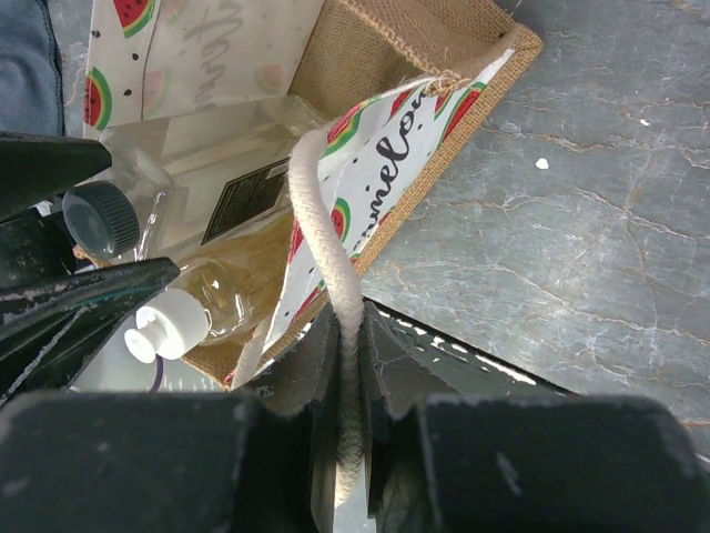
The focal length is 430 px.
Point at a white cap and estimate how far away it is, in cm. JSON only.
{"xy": [173, 324], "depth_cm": 19.9}
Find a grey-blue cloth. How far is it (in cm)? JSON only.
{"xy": [30, 78], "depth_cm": 43.2}
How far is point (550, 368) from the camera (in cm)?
32.0
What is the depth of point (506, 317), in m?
0.32
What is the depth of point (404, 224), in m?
0.32
